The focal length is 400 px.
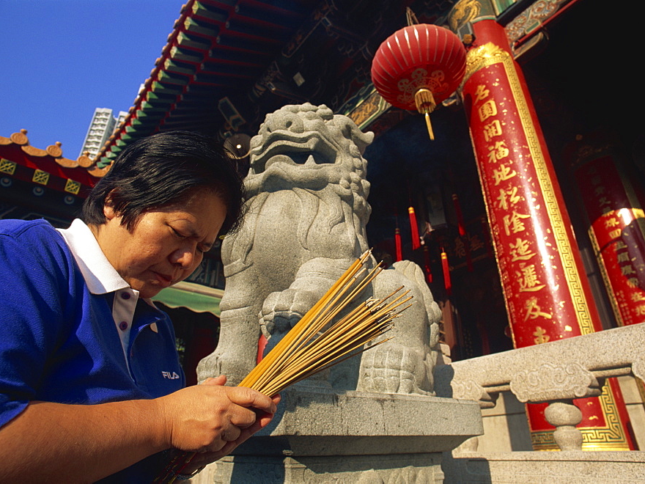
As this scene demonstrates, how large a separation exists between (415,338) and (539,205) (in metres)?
2.15

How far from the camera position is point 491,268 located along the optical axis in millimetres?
6384

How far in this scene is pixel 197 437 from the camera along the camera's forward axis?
0.54 metres

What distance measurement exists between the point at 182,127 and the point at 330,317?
6.33 m

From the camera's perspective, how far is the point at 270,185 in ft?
6.57

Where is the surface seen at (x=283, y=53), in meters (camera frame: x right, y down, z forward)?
(-0.51, -2.45, 5.25)

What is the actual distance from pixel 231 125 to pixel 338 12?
2233 millimetres

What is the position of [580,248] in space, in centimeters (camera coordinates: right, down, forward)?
(325, 9, 499)

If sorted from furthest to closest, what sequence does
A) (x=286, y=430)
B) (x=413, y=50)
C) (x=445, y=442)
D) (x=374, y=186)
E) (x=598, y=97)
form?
(x=374, y=186), (x=598, y=97), (x=413, y=50), (x=445, y=442), (x=286, y=430)

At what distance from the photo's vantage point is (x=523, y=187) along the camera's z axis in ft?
11.0

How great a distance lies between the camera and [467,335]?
21.3 feet

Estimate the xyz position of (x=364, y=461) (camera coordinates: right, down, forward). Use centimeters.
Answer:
(14, 75, 136)

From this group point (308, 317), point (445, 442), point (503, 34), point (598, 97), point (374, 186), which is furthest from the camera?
point (374, 186)

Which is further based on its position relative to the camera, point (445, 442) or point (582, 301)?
point (582, 301)

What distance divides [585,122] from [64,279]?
6077mm

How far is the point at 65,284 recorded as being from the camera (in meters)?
0.61

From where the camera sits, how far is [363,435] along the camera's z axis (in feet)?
4.18

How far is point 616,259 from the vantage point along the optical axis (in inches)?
173

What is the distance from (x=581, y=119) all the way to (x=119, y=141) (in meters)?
6.73

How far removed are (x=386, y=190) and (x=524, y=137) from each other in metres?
3.18

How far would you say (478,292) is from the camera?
650 cm

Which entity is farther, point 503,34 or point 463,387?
point 503,34
